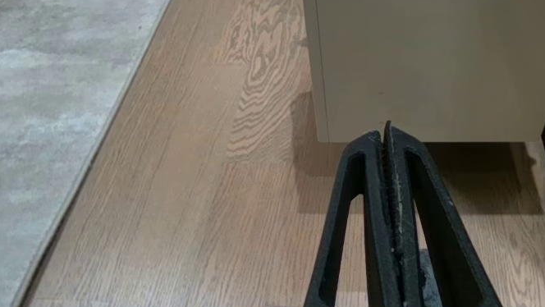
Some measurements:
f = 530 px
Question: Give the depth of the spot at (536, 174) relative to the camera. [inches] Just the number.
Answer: 37.0

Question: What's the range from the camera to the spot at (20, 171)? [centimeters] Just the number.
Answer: 110.2

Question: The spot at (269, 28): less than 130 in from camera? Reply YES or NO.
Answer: YES

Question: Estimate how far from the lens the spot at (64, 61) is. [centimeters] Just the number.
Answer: 134.7

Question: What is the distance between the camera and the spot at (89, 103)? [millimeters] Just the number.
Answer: 1226

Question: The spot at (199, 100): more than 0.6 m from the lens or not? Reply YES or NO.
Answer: YES

